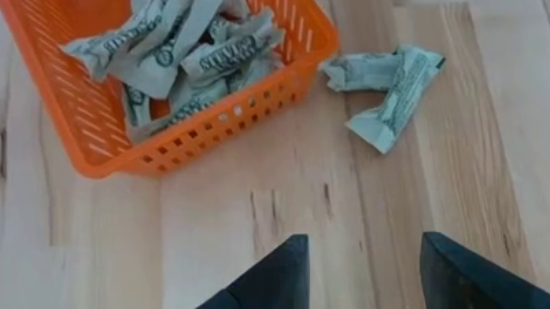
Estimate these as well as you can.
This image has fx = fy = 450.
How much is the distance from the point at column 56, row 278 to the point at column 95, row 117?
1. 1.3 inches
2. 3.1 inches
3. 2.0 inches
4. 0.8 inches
2
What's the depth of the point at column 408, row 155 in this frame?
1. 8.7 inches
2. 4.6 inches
1
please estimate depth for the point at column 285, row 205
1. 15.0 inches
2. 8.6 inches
2
